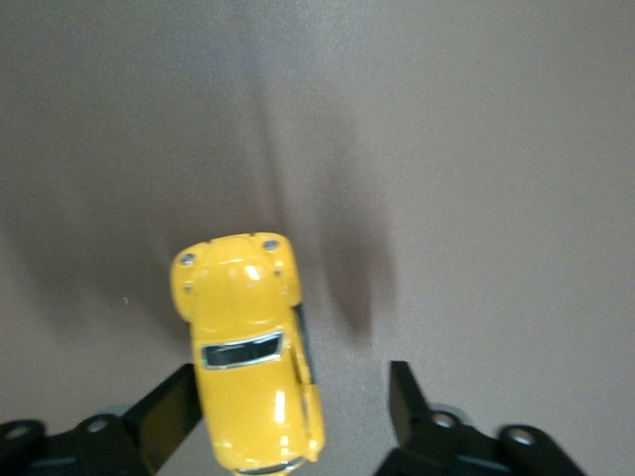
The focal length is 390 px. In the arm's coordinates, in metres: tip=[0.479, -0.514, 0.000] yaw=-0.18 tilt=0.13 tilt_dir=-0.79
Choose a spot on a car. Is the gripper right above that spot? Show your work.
Car: at (236, 290)
Where the gripper would land: (296, 387)
Gap right in the image ≈ -0.020 m
Gap up in the image ≈ 0.051 m
Image right, in the arm's axes = (cos(yaw), sin(yaw)) = (cos(-0.18), sin(-0.18)) = (0.984, -0.179)
Image up, in the arm's axes = (-sin(yaw), cos(yaw)) = (0.179, 0.984)
Move = gap right · image right + gap up · image up = -0.020 · (0.984, -0.179) + 0.051 · (0.179, 0.984) = (-0.011, 0.054) m
Target = tip + move = (0.479, -0.514) + (-0.011, 0.054) = (0.468, -0.460) m
Distance to move = √((-0.011)² + 0.054²) = 0.055 m
Lined up (within 0.02 m)? 0.055 ≥ 0.02, so no
